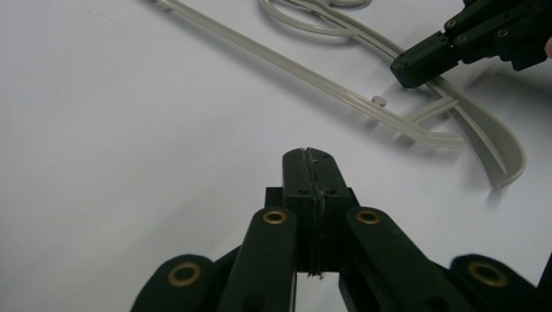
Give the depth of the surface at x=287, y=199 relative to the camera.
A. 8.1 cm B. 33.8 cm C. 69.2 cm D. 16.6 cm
A.
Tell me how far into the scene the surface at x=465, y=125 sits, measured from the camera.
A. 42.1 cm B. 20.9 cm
B.
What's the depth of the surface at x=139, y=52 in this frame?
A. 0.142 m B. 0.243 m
B.
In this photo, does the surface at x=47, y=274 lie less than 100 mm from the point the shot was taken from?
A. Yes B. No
B.
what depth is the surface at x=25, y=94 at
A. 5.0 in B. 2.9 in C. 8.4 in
C.
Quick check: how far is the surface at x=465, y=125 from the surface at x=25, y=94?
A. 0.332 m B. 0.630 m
A.
